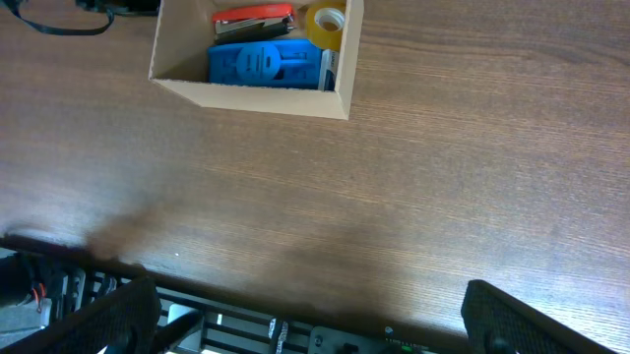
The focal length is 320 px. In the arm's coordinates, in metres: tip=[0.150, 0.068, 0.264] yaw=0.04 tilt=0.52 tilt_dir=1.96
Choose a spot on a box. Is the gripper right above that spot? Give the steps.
Box: at (184, 32)
Spot straight below the gripper: (359, 219)
Error right in the picture ≈ -0.191 m
Error up in the picture ≈ 0.209 m
Picture right, in the arm's axes = (cos(yaw), sin(yaw)) = (cos(0.04), sin(0.04)) = (0.999, 0.040)
Picture up, in the arm's axes = (-sin(yaw), cos(yaw)) = (-0.040, 0.999)
Move = error right * picture right + error up * picture up = -0.191 * (0.999, 0.040) + 0.209 * (-0.040, 0.999) = (-0.199, 0.201) m
New position = tip + move = (0.150, 0.068) + (-0.199, 0.201) = (-0.049, 0.269) m
Distance to move = sqrt((-0.199)^2 + 0.201^2) = 0.283 m
Lined up (within 0.02 m)? 0.283 >= 0.02, so no
